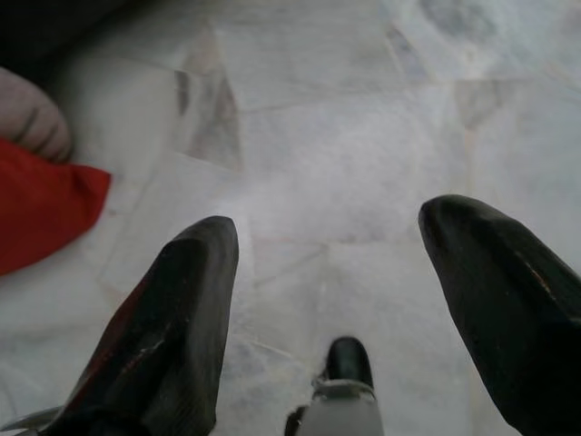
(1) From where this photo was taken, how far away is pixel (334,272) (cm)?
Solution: Approx. 65.8cm.
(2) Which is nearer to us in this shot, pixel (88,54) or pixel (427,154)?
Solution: Pixel (427,154).
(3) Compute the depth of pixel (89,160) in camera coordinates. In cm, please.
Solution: Approx. 80.3cm.
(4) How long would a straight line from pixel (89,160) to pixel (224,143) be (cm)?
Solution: Approx. 31.7cm.
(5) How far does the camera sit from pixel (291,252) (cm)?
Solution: Approx. 67.3cm.
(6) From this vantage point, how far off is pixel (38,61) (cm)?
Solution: Approx. 78.0cm.
